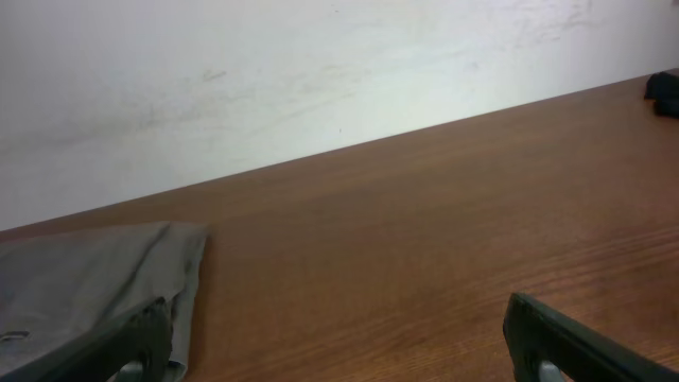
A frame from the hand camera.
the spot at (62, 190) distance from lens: 57.1 cm
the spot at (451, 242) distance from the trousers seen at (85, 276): 38.0 cm
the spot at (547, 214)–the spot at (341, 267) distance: 24.0 cm
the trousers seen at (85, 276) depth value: 34.4 cm
